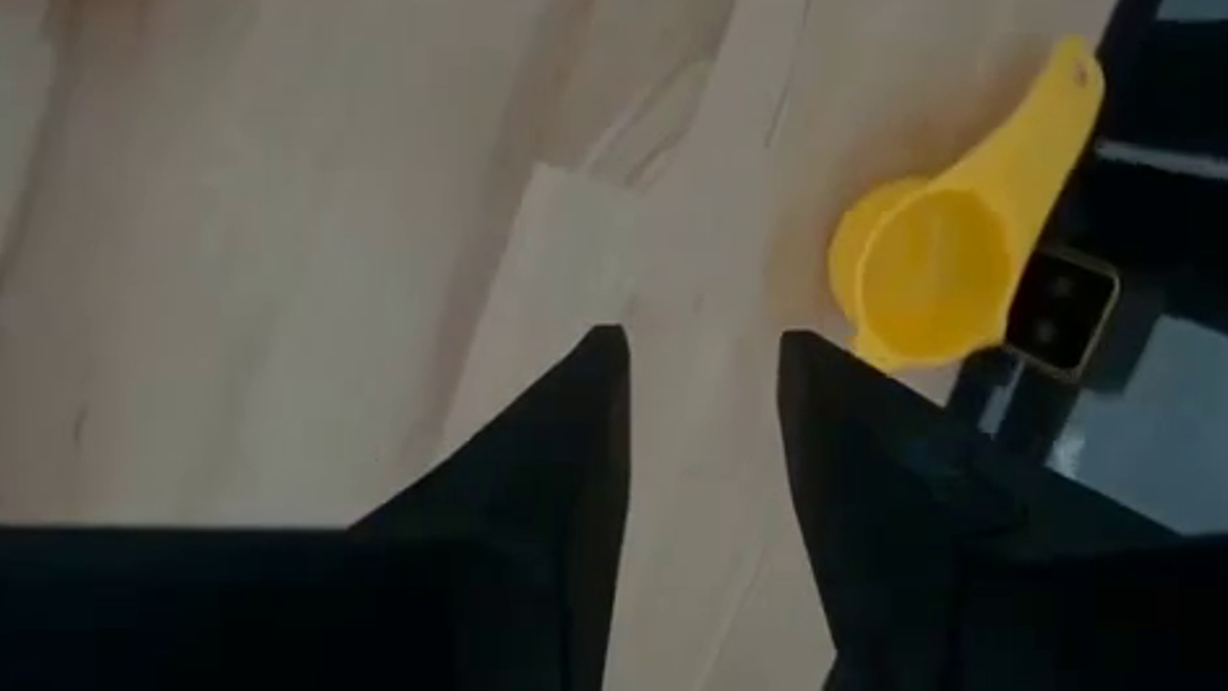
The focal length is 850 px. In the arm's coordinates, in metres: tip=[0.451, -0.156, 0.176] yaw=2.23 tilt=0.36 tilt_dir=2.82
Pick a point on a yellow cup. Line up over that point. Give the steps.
Yellow cup: pixel (950, 249)
Where the gripper would land: (510, 212)
Offset right in the picture ≈ 0.152 m
Offset up in the picture ≈ -0.016 m
Picture right, in the arm's axes = (cos(yaw), sin(yaw)) = (cos(2.23), sin(2.23)) = (-0.612, 0.790)
Picture up, in the arm's axes = (-sin(yaw), cos(yaw)) = (-0.790, -0.612)
Move = offset right * picture right + offset up * picture up = 0.152 * (-0.612, 0.790) + (-0.016) * (-0.790, -0.612) = (-0.080, 0.130) m
New position = tip + move = (0.451, -0.156) + (-0.080, 0.130) = (0.371, -0.026) m
Length of the move = sqrt((-0.080)^2 + 0.130^2) = 0.153 m
Lined up before moving (within 0.02 m)? 0.153 >= 0.02, so no
